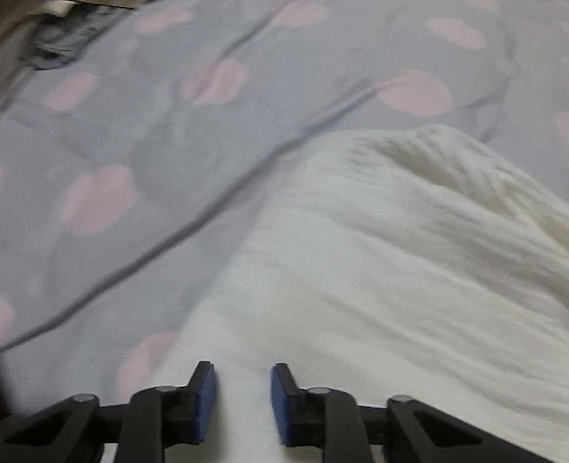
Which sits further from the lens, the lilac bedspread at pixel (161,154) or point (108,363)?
The lilac bedspread at pixel (161,154).
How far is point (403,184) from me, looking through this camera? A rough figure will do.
173 millimetres.
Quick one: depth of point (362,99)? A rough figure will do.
299 millimetres.
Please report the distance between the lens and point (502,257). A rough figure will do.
139 millimetres.
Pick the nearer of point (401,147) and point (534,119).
Point (401,147).
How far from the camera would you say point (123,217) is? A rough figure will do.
260 millimetres.
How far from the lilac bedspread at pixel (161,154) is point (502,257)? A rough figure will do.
248 millimetres.
